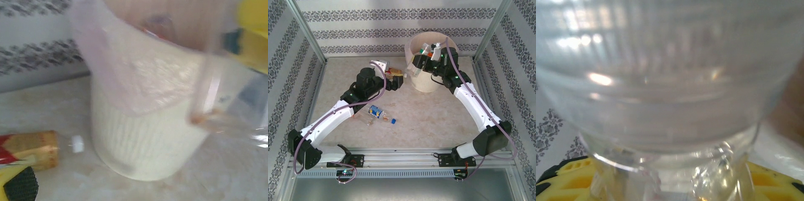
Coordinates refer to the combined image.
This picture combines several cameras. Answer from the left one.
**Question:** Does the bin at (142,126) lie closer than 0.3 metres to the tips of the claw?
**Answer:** yes

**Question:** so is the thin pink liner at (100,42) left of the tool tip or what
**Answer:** yes

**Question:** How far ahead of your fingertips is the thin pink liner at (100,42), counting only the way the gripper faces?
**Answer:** The thin pink liner at (100,42) lies ahead of the gripper tips, along the gripper axis, by 0.176 metres.

